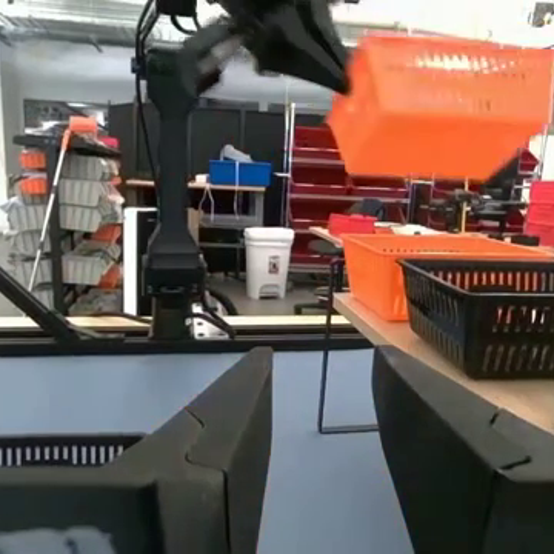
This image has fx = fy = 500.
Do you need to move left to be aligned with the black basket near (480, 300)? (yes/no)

no

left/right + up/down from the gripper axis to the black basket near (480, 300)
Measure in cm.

right 9.8, down 4.7

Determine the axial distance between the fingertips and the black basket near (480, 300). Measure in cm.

14.5

